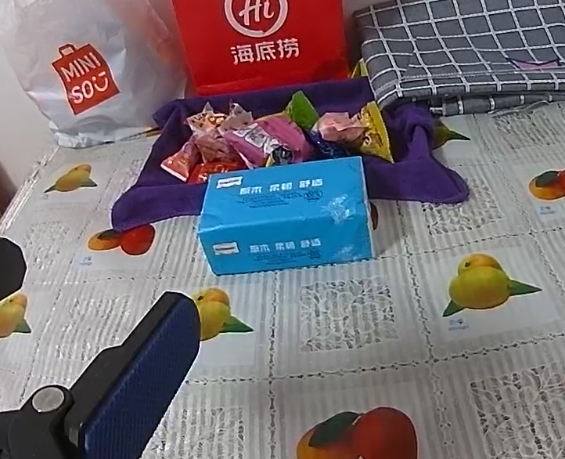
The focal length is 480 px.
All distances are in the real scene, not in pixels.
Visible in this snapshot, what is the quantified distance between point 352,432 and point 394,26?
565 millimetres

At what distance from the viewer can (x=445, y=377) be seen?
33.3 cm

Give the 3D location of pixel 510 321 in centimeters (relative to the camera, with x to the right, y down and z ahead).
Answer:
(17.7, 7.8, 35.0)

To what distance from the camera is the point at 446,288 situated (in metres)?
0.393

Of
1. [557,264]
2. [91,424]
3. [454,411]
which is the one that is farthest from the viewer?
[557,264]

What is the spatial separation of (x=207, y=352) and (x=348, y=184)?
19.4 cm

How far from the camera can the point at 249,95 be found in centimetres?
66.2

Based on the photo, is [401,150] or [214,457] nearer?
[214,457]

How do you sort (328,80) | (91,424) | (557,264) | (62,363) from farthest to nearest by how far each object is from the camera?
(328,80) > (62,363) > (557,264) > (91,424)

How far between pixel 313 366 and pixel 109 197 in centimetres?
37.0

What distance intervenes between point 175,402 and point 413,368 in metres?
0.191

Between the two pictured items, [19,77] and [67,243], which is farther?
[19,77]

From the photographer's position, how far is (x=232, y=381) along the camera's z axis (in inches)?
14.66

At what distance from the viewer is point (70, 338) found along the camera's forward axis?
437 mm

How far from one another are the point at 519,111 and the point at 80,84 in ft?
2.045

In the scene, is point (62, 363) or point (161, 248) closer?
point (62, 363)

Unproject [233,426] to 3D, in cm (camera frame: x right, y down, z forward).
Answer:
(-4.4, 14.9, 34.7)

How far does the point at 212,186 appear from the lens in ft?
1.554

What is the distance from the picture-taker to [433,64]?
580mm

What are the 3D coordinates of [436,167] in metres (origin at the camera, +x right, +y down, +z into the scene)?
(0.155, -0.062, 0.466)

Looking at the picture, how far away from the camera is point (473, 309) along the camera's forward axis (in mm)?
368

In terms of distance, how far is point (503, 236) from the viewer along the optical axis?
0.418m

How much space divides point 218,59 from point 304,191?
0.311m
